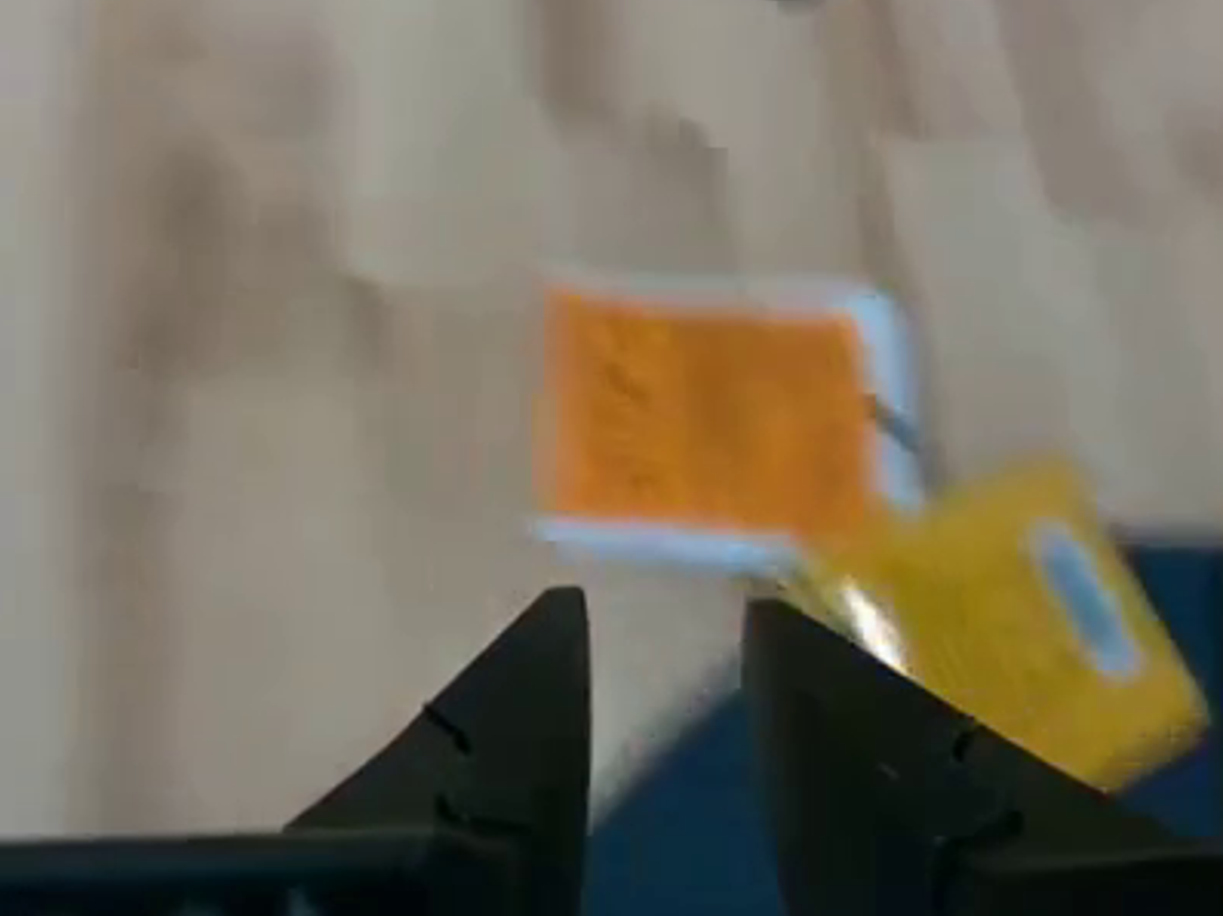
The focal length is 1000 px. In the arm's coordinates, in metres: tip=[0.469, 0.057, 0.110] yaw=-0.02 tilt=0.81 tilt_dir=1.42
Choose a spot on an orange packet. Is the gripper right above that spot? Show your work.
Orange packet: at (711, 416)
Where the gripper would land: (581, 766)
Error right in the picture ~ 0.027 m
Error up in the picture ~ 0.072 m
Picture right, in the arm's axes = (cos(yaw), sin(yaw)) = (cos(-0.02), sin(-0.02)) = (1.000, -0.020)
Picture up, in the arm's axes = (-sin(yaw), cos(yaw)) = (0.020, 1.000)
Move = error right * picture right + error up * picture up = 0.027 * (1.000, -0.020) + 0.072 * (0.020, 1.000) = (0.028, 0.071) m
Target = tip + move = (0.469, 0.057) + (0.028, 0.071) = (0.497, 0.128) m
Distance to move = sqrt(0.028**2 + 0.071**2) = 0.076 m
Lined up (within 0.02 m)? 0.076 >= 0.02, so no
